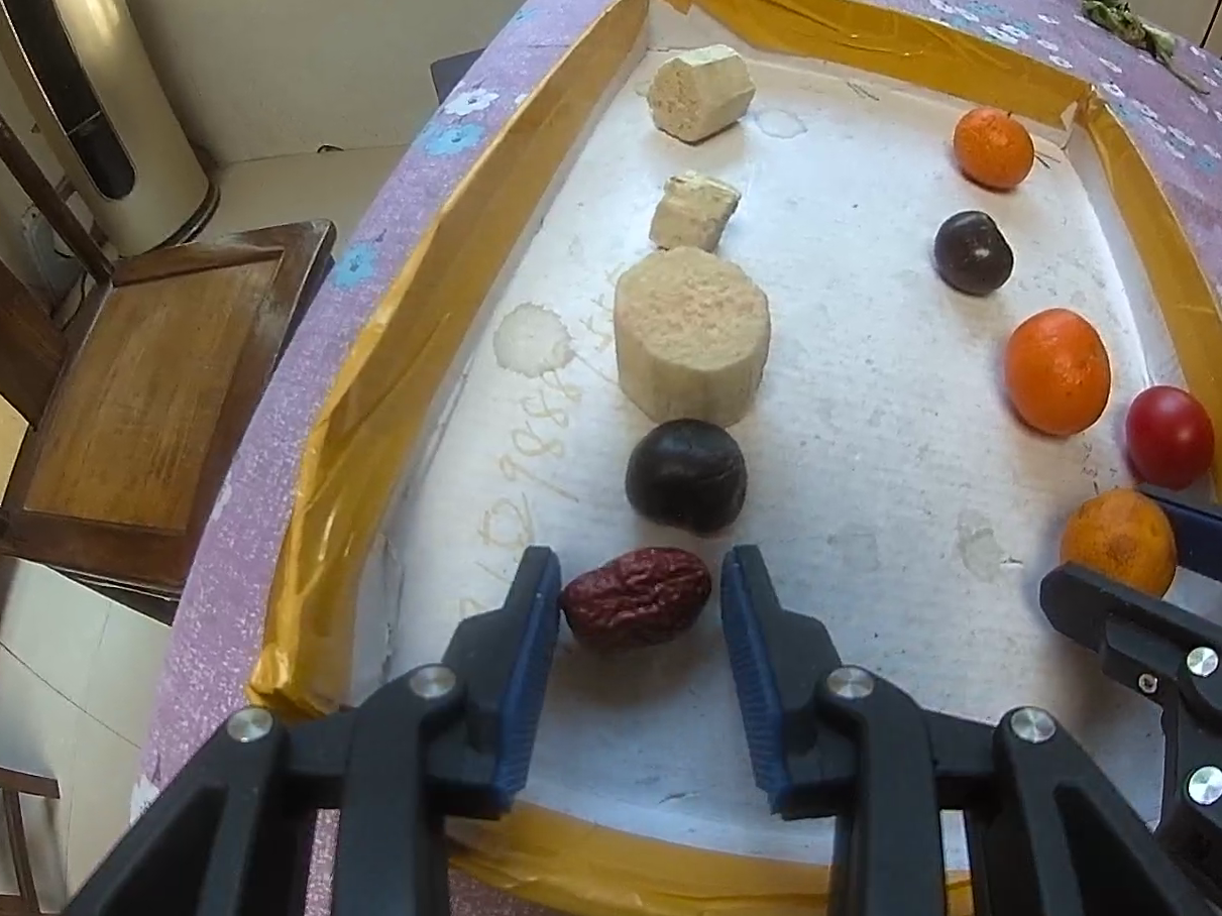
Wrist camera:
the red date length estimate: 1.1 inches
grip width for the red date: 0.7 inches
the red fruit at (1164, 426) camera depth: 5.1 inches
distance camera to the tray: 5.6 inches
